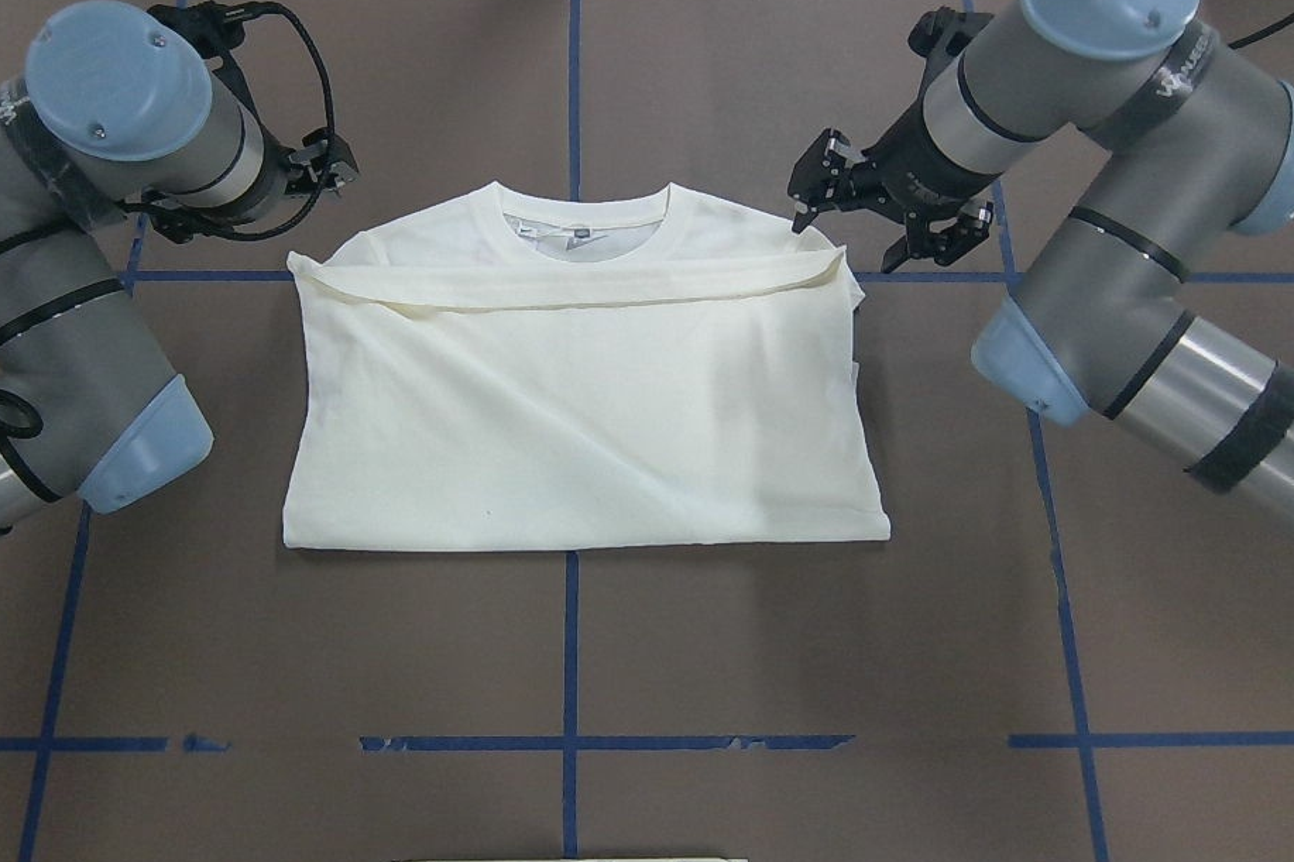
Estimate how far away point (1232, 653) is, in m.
0.79
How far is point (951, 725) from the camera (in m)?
0.76
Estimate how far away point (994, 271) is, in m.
0.90
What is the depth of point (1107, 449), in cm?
84.8
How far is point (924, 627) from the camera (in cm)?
79.1
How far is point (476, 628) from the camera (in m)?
0.79
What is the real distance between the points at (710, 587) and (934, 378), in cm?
27.4
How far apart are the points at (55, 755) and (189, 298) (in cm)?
39.0
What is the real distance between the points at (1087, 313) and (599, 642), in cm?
43.2
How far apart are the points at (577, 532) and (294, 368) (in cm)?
29.0
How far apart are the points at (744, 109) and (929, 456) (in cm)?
38.3
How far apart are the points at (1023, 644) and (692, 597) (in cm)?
26.6
